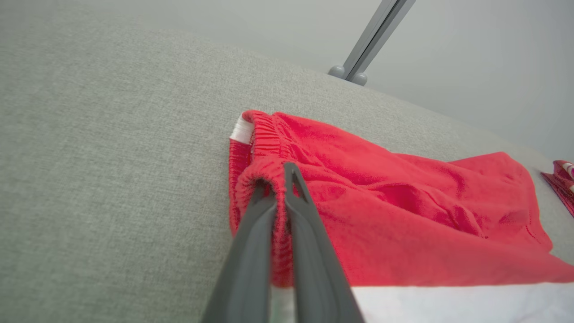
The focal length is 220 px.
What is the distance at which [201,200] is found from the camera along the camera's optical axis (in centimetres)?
13.9

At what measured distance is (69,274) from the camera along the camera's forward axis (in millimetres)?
100

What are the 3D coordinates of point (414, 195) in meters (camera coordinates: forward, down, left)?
(0.159, 0.031, -0.093)

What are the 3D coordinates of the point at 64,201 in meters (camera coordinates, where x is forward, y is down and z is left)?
(0.116, 0.027, 0.123)

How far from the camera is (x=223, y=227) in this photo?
0.134m

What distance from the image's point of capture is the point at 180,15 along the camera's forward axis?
1.646 feet

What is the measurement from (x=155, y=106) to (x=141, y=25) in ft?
0.471

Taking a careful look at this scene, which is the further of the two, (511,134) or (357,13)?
(511,134)

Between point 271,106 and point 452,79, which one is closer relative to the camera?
point 271,106

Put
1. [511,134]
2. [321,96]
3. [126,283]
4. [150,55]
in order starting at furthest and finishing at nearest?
1. [511,134]
2. [321,96]
3. [150,55]
4. [126,283]

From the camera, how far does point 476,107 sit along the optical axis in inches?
25.35

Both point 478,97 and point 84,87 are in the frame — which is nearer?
point 84,87

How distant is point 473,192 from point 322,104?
6.46 inches

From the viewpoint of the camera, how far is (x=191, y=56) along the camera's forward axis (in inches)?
9.06

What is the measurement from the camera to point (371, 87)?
623 mm

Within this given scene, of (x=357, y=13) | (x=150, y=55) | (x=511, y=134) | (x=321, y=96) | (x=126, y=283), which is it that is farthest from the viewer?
(x=511, y=134)

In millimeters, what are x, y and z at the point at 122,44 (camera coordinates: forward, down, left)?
(209, -107, 161)

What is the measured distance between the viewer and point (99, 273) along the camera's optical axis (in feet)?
0.341

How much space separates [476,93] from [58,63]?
0.853 meters

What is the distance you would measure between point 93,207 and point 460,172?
281 mm

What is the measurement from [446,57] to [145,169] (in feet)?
2.229

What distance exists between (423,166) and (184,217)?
203mm

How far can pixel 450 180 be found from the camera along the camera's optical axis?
0.198 meters
